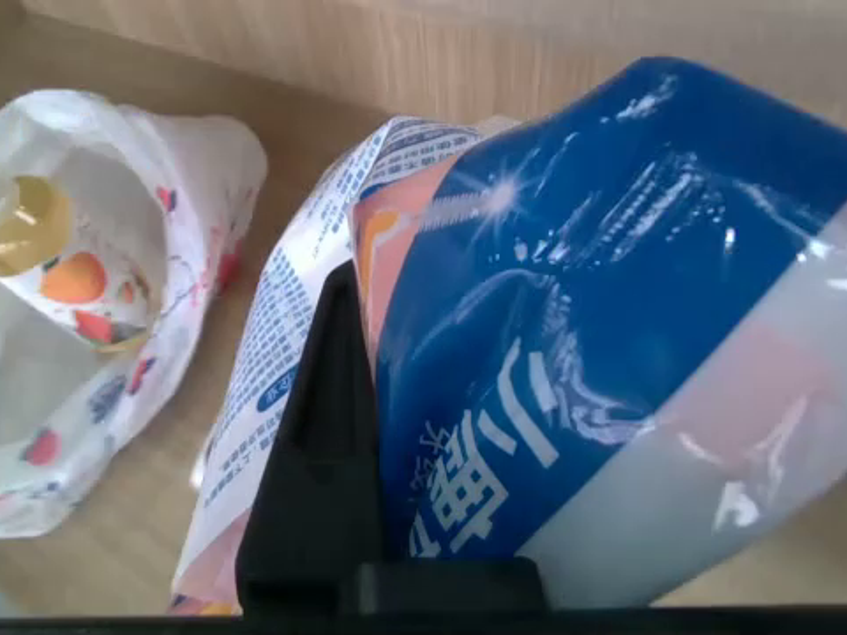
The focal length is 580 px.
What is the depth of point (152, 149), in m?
0.392
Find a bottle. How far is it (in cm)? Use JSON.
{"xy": [36, 244], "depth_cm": 34.0}
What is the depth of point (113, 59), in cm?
64.8
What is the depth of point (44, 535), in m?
0.397
